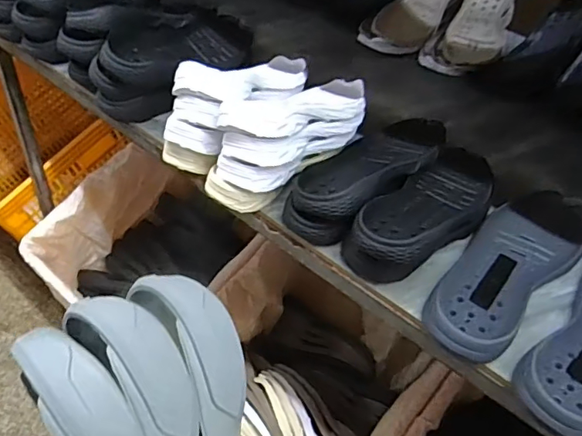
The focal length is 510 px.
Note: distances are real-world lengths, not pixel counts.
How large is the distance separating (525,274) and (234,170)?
14.87 inches

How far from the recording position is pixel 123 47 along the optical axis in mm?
742

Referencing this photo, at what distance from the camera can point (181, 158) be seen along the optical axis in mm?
701

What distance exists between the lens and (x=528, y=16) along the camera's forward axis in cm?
107.1

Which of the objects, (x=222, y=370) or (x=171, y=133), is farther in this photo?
(x=171, y=133)

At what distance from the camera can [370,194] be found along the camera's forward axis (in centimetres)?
63.8

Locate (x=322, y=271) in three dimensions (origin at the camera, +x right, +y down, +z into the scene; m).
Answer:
(0.039, 0.069, 0.669)

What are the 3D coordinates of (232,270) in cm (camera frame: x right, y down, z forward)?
(-13.0, 11.6, 112.5)

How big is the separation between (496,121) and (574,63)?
0.595 ft

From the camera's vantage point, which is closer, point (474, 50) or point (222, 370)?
point (222, 370)

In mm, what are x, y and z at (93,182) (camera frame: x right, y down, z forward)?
(-504, -90, 1284)

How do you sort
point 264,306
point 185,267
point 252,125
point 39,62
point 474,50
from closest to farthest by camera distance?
point 252,125 < point 39,62 < point 474,50 < point 264,306 < point 185,267

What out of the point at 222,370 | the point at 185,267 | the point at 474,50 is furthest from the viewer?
the point at 185,267

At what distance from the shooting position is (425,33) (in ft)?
3.448

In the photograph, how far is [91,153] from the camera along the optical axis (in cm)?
143.7

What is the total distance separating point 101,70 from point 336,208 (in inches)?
16.54

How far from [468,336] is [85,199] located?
102.4 centimetres

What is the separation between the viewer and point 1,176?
175.2cm

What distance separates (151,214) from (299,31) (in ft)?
2.232

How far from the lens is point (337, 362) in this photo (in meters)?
1.271

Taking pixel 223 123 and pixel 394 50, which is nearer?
pixel 223 123

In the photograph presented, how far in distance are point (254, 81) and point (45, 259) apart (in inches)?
32.56

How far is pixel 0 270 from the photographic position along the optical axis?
1.668 metres
